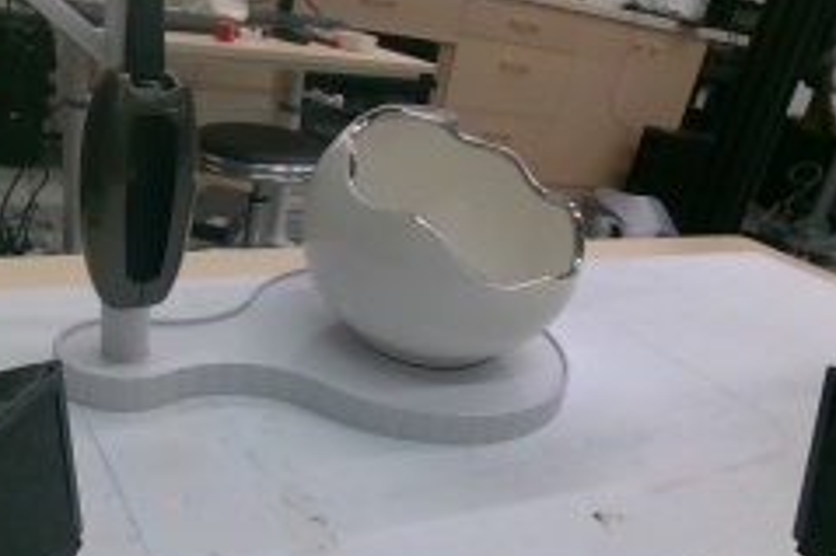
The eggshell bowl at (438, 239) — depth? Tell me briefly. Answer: The eggshell bowl at (438, 239) is at a depth of 30.3 centimeters.
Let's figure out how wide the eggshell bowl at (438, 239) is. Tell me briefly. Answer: The eggshell bowl at (438, 239) is roughly 12.3 centimeters across.
